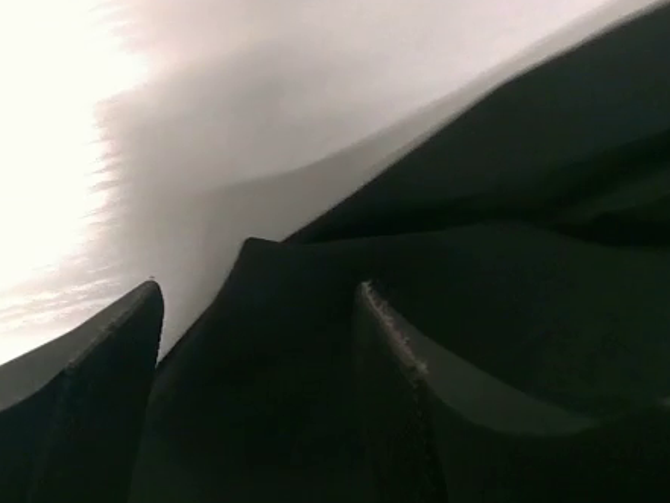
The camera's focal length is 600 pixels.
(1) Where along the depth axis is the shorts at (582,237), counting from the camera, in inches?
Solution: 7.2 inches
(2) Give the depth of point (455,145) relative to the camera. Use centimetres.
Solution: 17.5 centimetres
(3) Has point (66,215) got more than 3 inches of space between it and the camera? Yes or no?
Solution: yes
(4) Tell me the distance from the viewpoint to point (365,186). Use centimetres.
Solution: 18.4 centimetres
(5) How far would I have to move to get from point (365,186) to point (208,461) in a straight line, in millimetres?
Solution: 95 millimetres
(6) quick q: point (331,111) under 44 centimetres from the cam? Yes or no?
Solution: yes
